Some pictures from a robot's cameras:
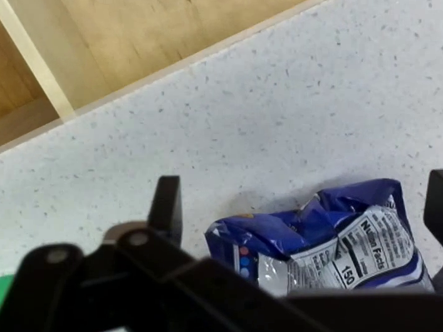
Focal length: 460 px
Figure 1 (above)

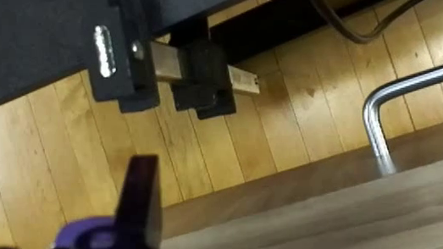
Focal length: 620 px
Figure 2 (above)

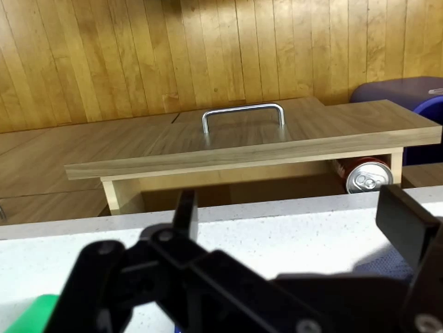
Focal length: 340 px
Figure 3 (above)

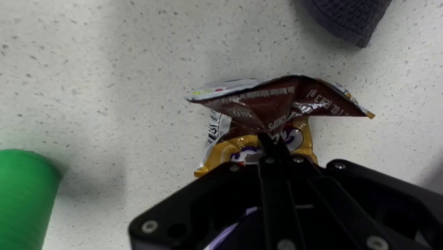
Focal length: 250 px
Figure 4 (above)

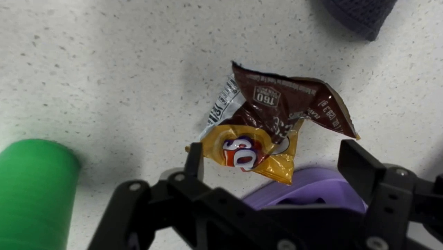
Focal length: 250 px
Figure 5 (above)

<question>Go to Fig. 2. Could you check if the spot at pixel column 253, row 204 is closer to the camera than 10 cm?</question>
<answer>no</answer>
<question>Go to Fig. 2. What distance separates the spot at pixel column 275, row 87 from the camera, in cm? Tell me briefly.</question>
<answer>That's 104.9 cm.</answer>
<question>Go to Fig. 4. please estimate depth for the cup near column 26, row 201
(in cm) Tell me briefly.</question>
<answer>The cup near column 26, row 201 sits about 16.6 cm away.</answer>
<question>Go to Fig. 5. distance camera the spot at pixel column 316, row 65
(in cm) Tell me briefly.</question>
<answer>21.0 cm, roughly.</answer>
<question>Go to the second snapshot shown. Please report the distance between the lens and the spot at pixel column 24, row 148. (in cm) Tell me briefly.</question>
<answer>Around 119.0 cm.</answer>
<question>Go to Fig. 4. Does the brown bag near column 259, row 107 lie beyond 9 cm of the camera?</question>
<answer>yes</answer>
